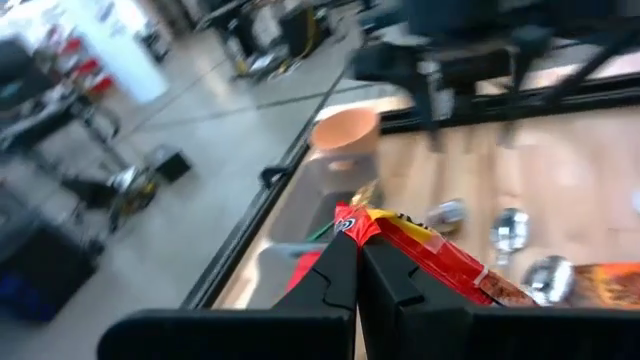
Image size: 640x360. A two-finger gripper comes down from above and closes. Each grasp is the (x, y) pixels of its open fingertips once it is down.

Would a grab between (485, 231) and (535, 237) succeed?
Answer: Yes

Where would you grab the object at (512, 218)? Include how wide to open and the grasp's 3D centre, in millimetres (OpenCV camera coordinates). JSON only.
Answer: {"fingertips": [[485, 231], [535, 238]], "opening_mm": 59, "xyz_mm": [248, 68, 427]}

